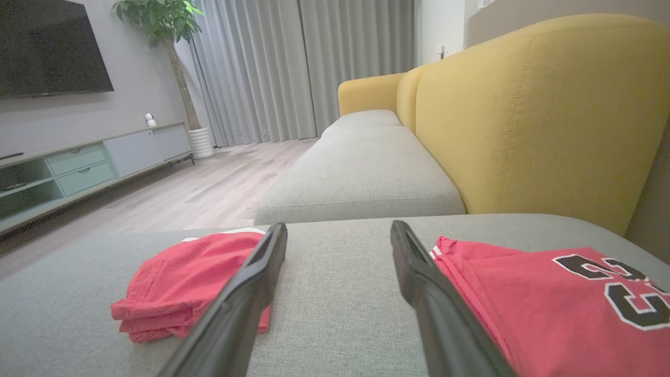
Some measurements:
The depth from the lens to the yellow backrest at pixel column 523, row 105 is 45.9 cm.
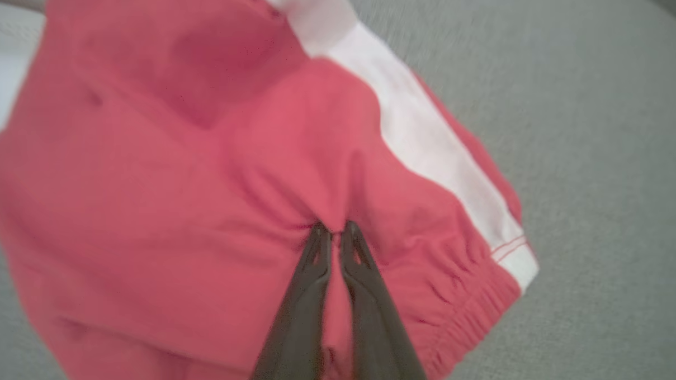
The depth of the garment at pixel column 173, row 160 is 11.3 cm.
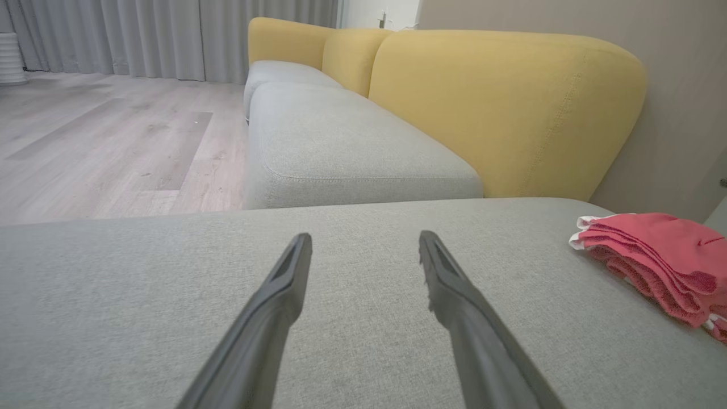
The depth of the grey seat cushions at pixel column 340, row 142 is 65.1 cm.
